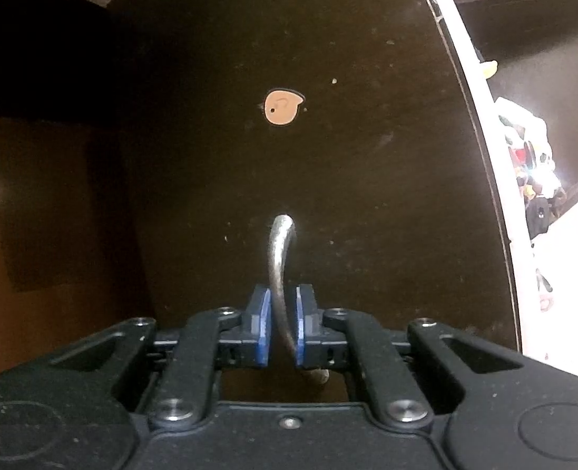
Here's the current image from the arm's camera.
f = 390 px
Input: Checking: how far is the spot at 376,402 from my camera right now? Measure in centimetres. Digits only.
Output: 6.2
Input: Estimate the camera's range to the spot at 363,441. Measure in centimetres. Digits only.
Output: 5.4
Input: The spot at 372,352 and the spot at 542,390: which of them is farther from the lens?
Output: spot at 372,352
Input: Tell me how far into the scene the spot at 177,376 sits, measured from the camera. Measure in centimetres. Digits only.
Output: 6.8
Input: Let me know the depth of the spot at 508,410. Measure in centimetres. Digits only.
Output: 5.4
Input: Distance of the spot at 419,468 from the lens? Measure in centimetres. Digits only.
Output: 4.6
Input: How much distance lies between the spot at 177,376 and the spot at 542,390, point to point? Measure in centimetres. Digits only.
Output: 6.8
